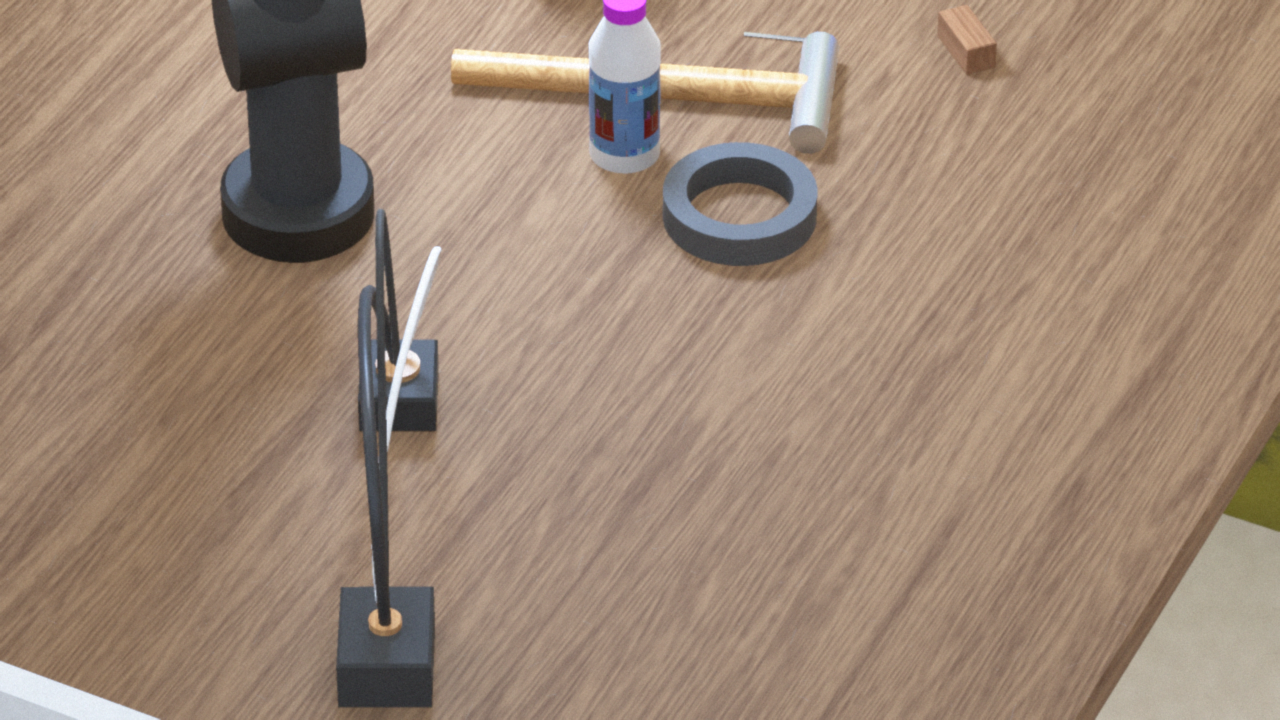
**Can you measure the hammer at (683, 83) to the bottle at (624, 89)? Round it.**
I'd say 0.1 m.

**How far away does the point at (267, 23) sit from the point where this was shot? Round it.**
3.6 m or so.

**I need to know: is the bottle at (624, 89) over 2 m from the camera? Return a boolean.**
True

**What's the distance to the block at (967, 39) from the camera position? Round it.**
It's roughly 3.9 m from the lens.

